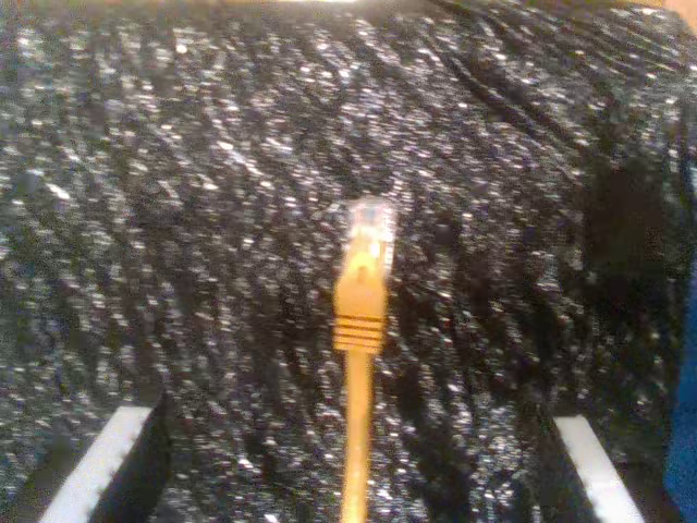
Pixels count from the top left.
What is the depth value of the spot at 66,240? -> 16.8 centimetres.
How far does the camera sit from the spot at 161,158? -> 16.6 centimetres.
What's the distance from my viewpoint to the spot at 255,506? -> 18.3 centimetres.
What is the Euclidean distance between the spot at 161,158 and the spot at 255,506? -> 9.6 centimetres.
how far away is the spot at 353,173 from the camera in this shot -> 16.7 centimetres.
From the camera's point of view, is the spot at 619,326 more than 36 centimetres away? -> No.
